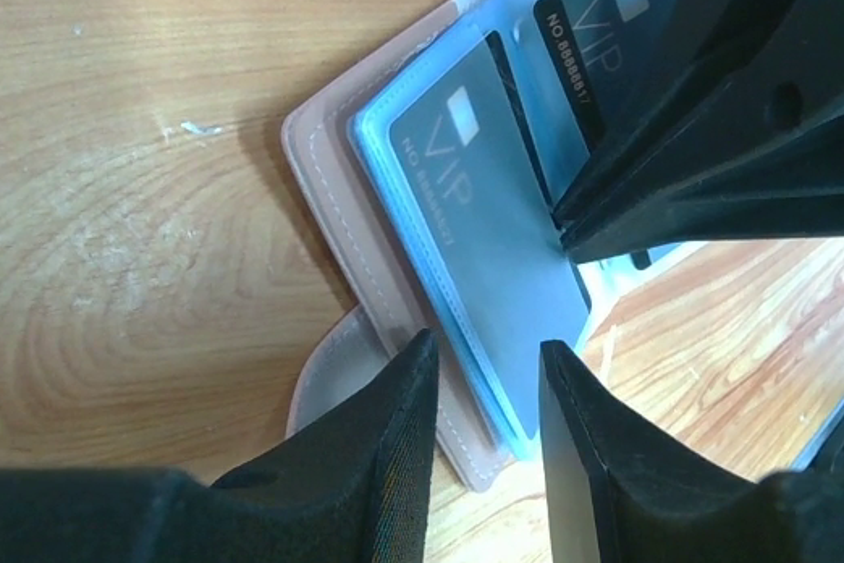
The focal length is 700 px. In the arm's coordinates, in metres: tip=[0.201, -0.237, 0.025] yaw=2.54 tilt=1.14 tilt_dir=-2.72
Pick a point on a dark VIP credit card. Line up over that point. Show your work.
Dark VIP credit card: pixel (603, 15)
Where the gripper would land: (468, 348)
Offset right in the image ≈ 0.038 m
Offset up in the image ≈ 0.083 m
Image right, in the arm's axes = (cos(yaw), sin(yaw)) = (cos(2.54), sin(2.54)) = (-0.824, 0.566)
Image up, in the arm's axes = (-sin(yaw), cos(yaw)) = (-0.566, -0.824)
Move = offset right × image right + offset up × image up = 0.038 × (-0.824, 0.566) + 0.083 × (-0.566, -0.824) = (-0.078, -0.047) m
Goal = tip + move = (0.201, -0.237) + (-0.078, -0.047) = (0.123, -0.284) m
Length of the move = √((-0.078)² + (-0.047)²) = 0.091 m
Lined up already (within 0.02 m)? 0.091 ≥ 0.02, so no
